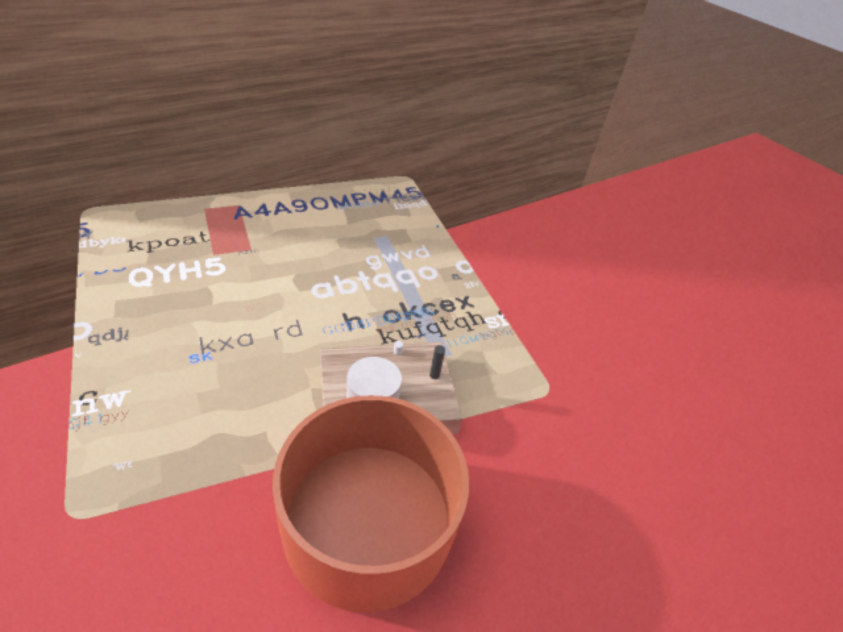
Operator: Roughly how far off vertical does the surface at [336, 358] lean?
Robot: 90 deg
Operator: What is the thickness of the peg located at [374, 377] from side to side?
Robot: 43 millimetres
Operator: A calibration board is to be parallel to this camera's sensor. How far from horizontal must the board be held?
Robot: 46 deg
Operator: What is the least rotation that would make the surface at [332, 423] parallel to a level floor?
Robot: 90 deg
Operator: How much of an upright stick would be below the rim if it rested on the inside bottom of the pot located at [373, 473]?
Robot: 62 millimetres
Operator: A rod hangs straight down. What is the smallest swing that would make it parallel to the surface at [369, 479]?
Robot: 90 deg
